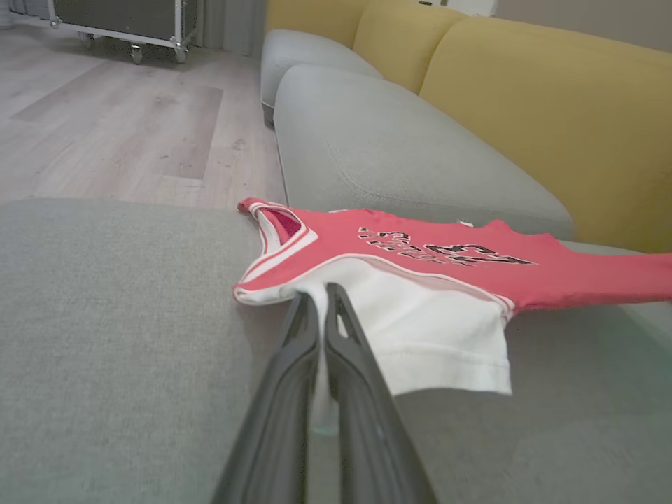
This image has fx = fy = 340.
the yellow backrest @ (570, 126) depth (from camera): 0.844 metres
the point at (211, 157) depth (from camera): 1.286 metres
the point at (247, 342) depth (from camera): 0.228 metres
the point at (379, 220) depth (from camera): 0.365 metres
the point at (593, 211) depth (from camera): 0.768 metres
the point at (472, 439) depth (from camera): 0.210 metres
